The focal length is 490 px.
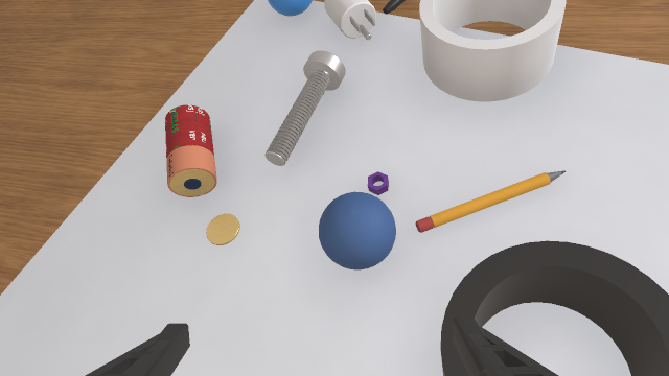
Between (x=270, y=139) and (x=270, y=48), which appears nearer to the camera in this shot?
(x=270, y=139)

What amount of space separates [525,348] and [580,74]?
0.647 feet

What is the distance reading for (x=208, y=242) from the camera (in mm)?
326

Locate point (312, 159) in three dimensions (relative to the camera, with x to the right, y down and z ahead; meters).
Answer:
(-0.016, -0.020, 0.347)

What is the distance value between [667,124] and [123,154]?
38.5 cm

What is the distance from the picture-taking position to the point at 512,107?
335mm

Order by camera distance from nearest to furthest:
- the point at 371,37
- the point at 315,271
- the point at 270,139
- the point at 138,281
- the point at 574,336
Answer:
the point at 574,336
the point at 315,271
the point at 138,281
the point at 270,139
the point at 371,37

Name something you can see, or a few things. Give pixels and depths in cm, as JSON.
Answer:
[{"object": "pen", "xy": [486, 201], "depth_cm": 29.2}, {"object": "ball", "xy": [356, 231], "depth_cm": 26.0}, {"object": "bolt", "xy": [320, 78], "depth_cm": 35.9}, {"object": "nut", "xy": [378, 188], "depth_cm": 31.4}, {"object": "battery", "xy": [189, 151], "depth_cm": 33.1}, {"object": "coin", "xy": [223, 229], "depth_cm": 32.7}]

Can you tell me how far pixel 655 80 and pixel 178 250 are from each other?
0.34 meters

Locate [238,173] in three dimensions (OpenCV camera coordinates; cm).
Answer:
(-6.9, -1.0, 35.3)

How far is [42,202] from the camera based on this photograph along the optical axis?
0.38 metres

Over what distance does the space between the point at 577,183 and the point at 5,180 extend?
434mm

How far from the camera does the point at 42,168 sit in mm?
403

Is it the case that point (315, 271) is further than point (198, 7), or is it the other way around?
point (198, 7)

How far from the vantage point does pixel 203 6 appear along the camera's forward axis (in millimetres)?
482

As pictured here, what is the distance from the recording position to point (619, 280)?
21.3 centimetres

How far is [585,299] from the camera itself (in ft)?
0.78

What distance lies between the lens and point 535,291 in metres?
0.25
